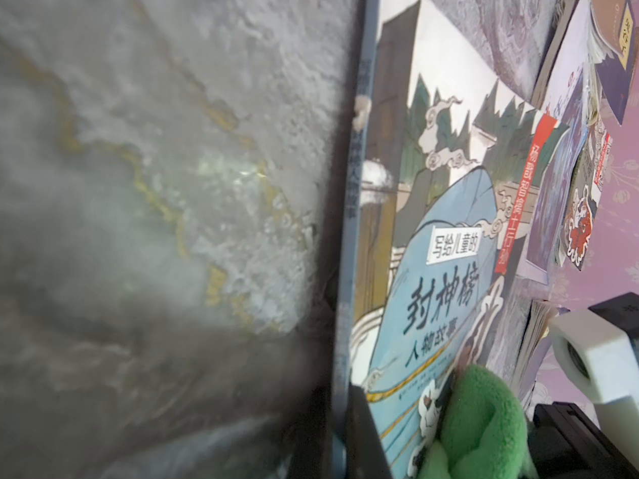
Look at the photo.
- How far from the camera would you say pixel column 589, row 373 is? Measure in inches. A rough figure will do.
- 6 in
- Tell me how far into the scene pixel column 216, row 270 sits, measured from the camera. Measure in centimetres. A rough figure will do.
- 7 cm
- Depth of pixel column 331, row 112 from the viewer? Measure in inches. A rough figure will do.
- 3 in
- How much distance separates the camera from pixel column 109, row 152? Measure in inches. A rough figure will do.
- 2 in
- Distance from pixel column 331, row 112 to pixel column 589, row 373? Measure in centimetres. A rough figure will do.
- 17 cm
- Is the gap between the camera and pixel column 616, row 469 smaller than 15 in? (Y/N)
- Y
